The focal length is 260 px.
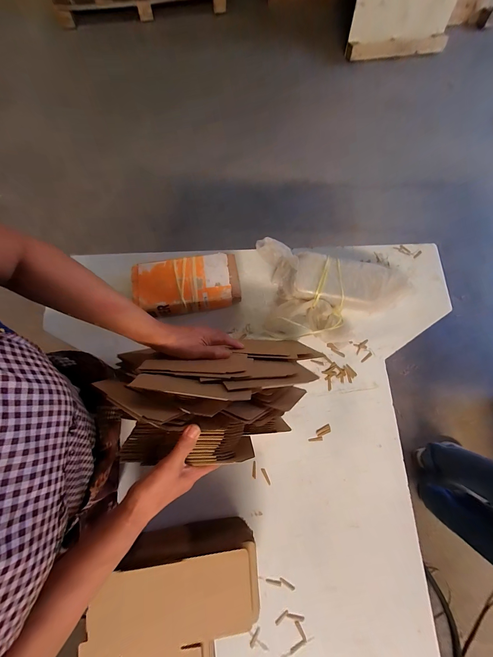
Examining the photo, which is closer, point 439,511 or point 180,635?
point 180,635

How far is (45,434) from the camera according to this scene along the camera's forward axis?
21.9 cm

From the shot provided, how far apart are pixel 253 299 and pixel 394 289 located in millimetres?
321

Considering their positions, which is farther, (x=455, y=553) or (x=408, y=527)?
(x=455, y=553)

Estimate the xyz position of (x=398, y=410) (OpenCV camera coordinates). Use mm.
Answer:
(802, 436, 1384)

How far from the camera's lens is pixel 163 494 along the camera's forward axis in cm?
33.6

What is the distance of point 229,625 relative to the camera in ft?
1.32

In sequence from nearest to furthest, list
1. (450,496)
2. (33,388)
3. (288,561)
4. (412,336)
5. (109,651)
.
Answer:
(33,388)
(109,651)
(288,561)
(412,336)
(450,496)

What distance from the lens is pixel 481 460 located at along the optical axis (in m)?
1.01

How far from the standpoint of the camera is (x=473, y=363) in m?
1.43

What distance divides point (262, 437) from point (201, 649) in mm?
321

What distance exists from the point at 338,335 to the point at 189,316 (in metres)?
0.35

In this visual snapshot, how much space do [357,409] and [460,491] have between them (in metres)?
0.97

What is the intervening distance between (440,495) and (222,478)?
1182 millimetres

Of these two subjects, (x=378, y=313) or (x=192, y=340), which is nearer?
(x=192, y=340)

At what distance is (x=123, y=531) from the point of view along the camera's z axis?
1.016 feet

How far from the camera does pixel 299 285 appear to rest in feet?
1.96

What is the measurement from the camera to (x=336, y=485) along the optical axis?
1.849 ft

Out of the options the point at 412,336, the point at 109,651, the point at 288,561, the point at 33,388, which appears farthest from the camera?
the point at 412,336

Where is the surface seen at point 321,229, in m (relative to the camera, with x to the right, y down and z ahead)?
(0.434, -0.577, 1.522)

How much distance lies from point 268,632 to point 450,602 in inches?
51.00

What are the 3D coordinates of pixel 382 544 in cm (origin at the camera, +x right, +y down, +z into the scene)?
(27.8, 44.0, 53.4)

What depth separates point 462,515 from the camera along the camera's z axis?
41.09 inches
